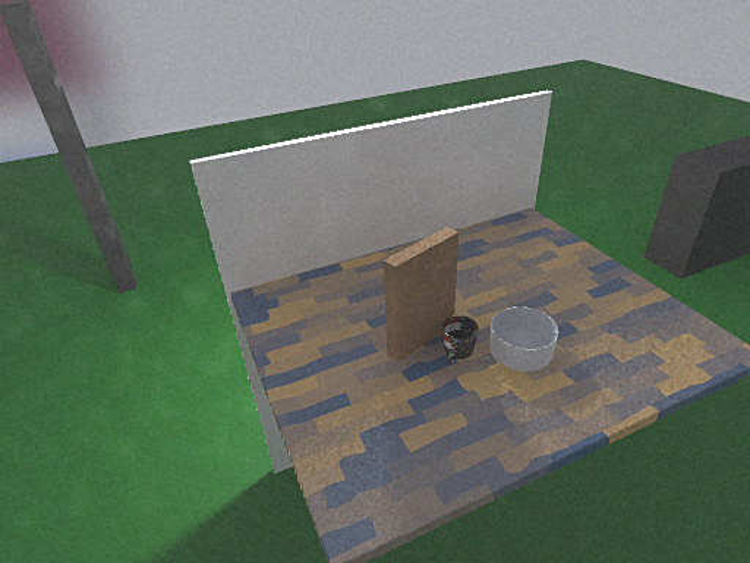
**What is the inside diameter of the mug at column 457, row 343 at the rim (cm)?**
7 cm

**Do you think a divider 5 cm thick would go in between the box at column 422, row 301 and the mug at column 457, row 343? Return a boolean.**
False

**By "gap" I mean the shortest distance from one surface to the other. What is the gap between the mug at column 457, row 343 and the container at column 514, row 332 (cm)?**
3 cm

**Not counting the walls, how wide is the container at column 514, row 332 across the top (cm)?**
13 cm

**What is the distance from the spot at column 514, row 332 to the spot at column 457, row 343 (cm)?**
17 cm

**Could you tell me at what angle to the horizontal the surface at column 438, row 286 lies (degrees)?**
90 deg

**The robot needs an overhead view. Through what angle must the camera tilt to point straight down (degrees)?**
54 deg

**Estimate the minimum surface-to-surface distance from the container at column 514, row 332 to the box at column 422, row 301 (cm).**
9 cm

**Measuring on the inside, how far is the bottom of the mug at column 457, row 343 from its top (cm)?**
6 cm

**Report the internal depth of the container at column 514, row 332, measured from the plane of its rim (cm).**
6 cm

